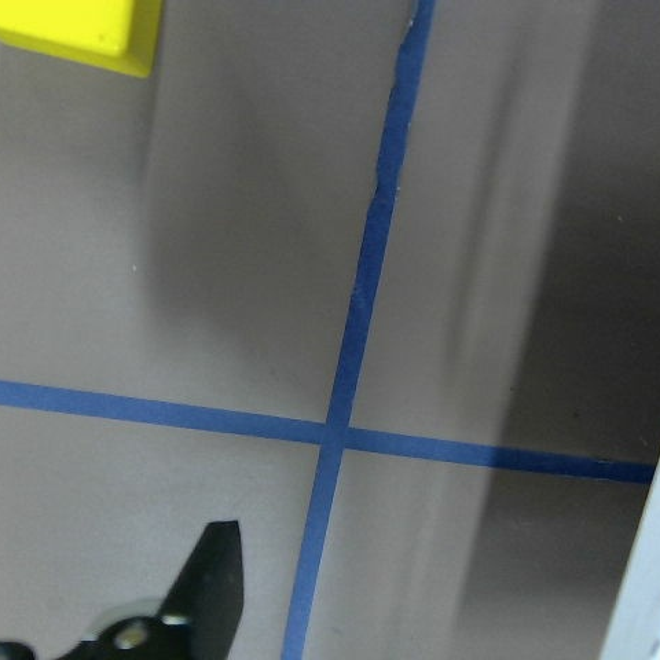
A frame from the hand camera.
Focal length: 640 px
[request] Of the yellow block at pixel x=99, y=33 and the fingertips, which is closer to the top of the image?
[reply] the yellow block at pixel x=99, y=33
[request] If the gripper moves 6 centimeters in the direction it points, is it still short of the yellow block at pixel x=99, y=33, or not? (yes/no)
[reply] no
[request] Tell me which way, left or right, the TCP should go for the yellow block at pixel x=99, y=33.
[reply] left
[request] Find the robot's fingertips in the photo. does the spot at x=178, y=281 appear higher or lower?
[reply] higher
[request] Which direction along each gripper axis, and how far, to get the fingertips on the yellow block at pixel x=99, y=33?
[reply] left by 8.9 centimeters; up by 11.3 centimeters; forward by 3.8 centimeters
